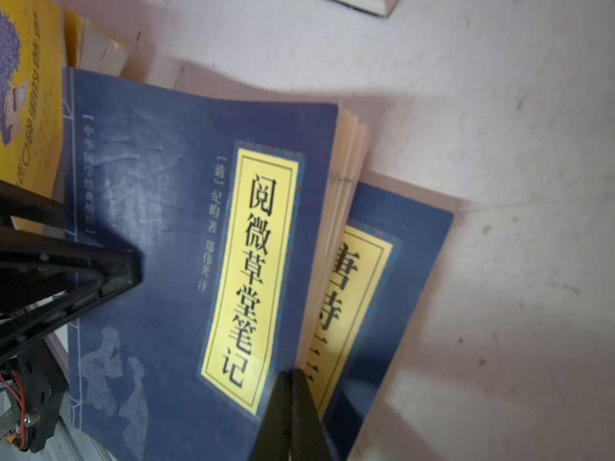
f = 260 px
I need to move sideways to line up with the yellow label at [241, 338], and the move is 0.8 in left.
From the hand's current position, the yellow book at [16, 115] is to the left.
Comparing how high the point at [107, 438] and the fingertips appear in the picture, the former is lower.
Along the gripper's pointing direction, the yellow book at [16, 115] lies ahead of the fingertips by 5.9 in.
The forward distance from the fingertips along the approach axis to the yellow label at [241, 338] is 0.6 in.
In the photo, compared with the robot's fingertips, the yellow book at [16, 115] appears higher.
